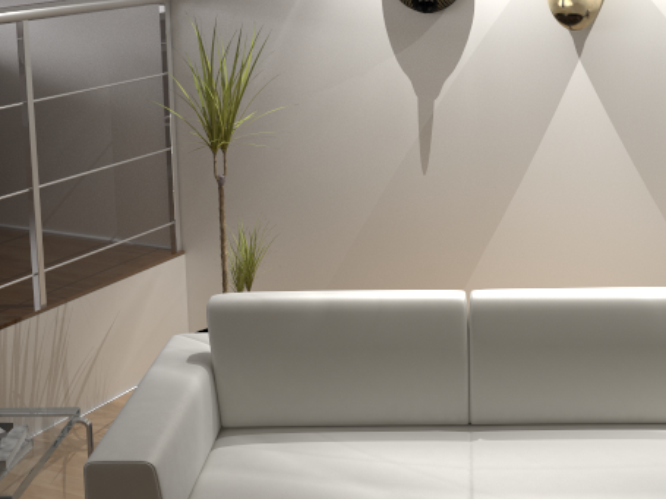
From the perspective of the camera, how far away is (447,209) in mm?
4589

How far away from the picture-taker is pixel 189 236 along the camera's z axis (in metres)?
5.23

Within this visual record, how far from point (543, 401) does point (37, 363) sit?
191cm

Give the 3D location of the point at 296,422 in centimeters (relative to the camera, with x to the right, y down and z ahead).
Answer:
(-10, 47, 365)

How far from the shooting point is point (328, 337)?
3617 mm

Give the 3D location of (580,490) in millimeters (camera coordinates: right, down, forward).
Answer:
(606, 585, 3185)

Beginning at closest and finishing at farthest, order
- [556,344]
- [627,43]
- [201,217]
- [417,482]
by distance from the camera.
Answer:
[417,482], [556,344], [627,43], [201,217]

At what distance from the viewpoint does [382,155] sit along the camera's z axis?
467 centimetres

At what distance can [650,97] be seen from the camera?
13.4ft

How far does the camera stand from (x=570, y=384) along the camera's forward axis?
3.55m

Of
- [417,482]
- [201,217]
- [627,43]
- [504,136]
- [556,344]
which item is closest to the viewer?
[417,482]

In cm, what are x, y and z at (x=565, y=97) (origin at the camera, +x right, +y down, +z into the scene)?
(78, -51, 425)

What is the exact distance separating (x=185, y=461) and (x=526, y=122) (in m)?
1.75

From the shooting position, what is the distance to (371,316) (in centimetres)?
361

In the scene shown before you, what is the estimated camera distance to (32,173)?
4491mm

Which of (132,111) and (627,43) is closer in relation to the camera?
(627,43)

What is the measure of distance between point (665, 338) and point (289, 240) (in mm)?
1841

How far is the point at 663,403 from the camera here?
139 inches

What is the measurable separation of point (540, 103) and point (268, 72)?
1.11 m

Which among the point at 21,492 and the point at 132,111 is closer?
the point at 21,492

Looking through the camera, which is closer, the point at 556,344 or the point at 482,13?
the point at 556,344

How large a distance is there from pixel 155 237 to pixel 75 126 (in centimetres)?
58

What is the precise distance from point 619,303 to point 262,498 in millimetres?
1098
